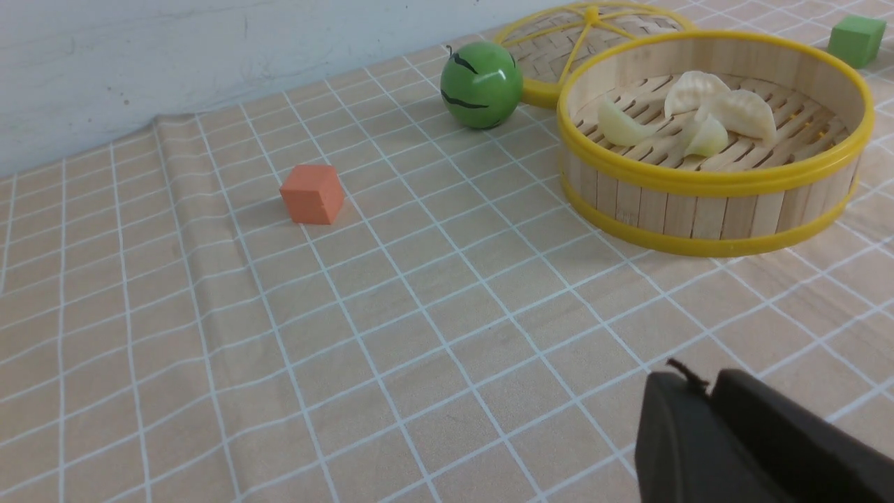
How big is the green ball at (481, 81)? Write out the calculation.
Actual size ≈ 7.7 cm
Opposite edges: (481, 41), (481, 128)
Size in pixels = 128 - 41 = 87 px
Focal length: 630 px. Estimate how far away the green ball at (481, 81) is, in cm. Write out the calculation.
Depth = focal length · actual size / size in pixels = 630 · 7.7 / 87 = 55.8 cm
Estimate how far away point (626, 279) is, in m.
0.43
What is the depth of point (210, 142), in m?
0.66
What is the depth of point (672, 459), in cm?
9.2
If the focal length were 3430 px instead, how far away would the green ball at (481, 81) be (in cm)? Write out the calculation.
Depth = focal length · actual size / size in pixels = 3430 · 7.7 / 87 = 303.6 cm
